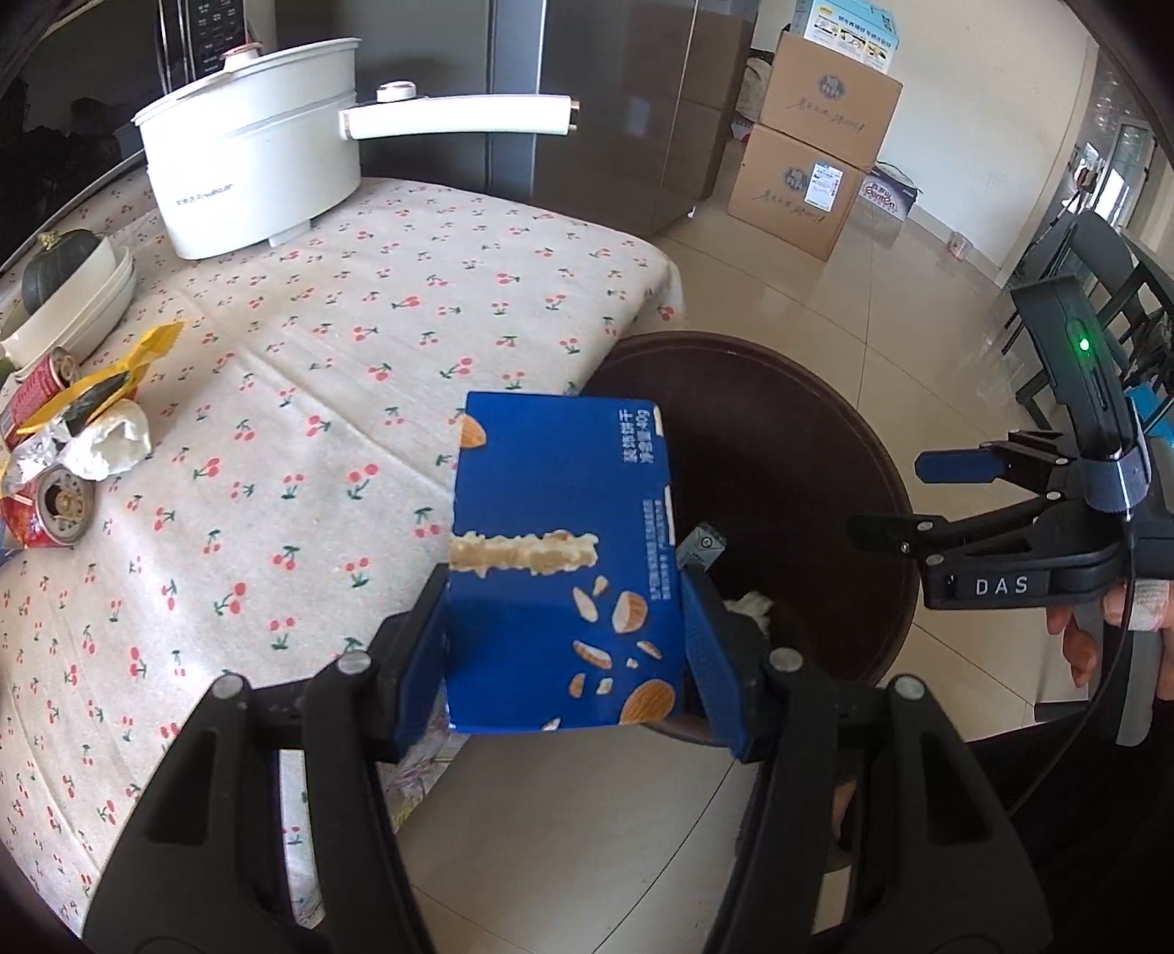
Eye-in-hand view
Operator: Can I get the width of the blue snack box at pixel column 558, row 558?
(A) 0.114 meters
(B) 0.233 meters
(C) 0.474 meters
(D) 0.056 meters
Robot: D
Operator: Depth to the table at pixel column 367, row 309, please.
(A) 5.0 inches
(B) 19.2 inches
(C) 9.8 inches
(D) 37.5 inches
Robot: C
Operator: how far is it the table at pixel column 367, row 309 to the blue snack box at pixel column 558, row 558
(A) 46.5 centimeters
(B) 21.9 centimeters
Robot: B
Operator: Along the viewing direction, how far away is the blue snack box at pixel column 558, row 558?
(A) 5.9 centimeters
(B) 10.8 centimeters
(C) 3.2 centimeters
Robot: B
